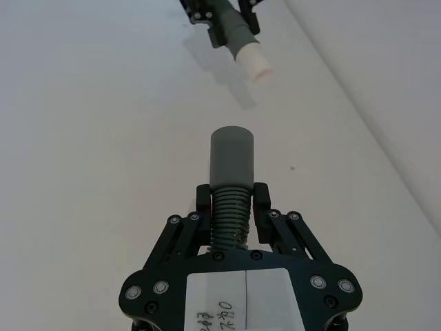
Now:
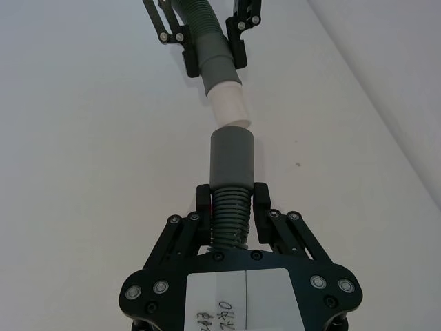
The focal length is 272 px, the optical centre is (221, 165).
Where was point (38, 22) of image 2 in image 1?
[32, 43]
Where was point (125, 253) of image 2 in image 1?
[123, 252]
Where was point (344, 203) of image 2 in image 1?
[325, 197]
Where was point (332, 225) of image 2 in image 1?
[315, 218]
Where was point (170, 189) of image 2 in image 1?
[164, 192]
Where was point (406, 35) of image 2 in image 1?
[369, 47]
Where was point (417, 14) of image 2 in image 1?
[376, 29]
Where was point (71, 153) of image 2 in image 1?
[68, 162]
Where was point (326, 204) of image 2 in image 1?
[308, 199]
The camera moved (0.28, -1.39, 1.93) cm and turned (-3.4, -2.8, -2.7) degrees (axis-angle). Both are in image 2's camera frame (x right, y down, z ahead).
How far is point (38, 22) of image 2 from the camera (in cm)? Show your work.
In image 1: (32, 43)
Lens distortion: small
Corrected for the turn = (32, 43) rotated by (3.4, 2.8, 2.7) degrees = (52, 19)
Shift in x = 52 − 38 = 14 px
Pixels from centre = 52 − 221 = -169 px
Depth = (focal length × move right − pixels from centre × move ahead) ÷ shift = (272 × 0.28 − (-169) × 1.93) ÷ 14 = (76.16 − (-326.17)) ÷ 14 = 402.33 ÷ 14 = 28.7 cm
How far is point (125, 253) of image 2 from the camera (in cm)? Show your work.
In image 1: (123, 252)
Lens distortion: small
Corrected for the turn = (123, 252) rotated by (3.4, 2.8, 2.7) degrees = (136, 229)
Shift in y = 229 − 253 = -24 px
Pixels from centre = 229 − 165 = 64 px
Depth = (focal length × move down − pixels from centre × move ahead) ÷ shift = (272 × (-1.39) − 64 × 1.93) ÷ (-24) = (-378.08 − 123.52) ÷ (-24) = -501.6 ÷ (-24) = 20.9 cm
